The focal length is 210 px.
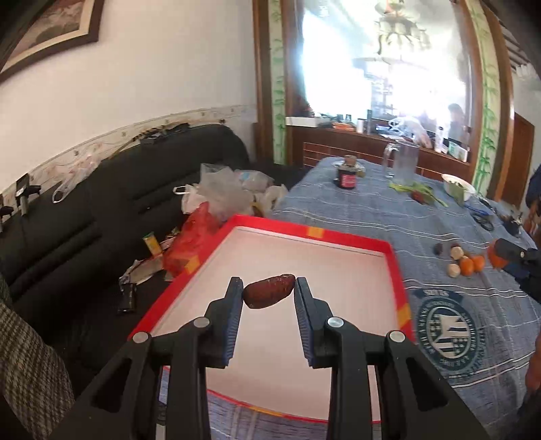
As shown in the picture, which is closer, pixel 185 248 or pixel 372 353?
pixel 372 353

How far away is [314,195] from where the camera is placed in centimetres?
48.6

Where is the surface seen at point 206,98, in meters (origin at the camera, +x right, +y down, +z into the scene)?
(-0.435, -0.912, 1.210)

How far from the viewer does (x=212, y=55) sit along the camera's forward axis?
3.473 ft

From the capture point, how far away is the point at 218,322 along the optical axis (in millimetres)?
77

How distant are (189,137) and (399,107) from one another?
127.3 centimetres

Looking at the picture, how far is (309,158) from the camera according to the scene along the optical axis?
1317mm

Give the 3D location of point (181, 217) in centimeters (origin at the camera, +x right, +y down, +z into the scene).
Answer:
(-42.5, -5.4, 95.2)

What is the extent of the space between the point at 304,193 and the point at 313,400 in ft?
1.423

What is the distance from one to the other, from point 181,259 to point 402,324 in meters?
0.622

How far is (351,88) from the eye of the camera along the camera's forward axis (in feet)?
3.534

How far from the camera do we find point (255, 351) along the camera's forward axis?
0.570 ft

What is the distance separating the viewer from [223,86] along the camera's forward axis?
127.2 cm

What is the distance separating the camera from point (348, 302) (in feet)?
0.739

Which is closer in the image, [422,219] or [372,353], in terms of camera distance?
[372,353]

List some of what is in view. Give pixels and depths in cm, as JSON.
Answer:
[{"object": "shallow red-rimmed rectangular tray", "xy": [394, 268], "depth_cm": 25.0}, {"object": "black sofa", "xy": [119, 189], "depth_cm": 73.4}, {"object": "blue striped tablecloth", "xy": [354, 219], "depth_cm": 39.7}]

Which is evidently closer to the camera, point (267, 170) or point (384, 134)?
point (384, 134)

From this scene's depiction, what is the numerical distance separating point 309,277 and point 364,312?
0.282 ft
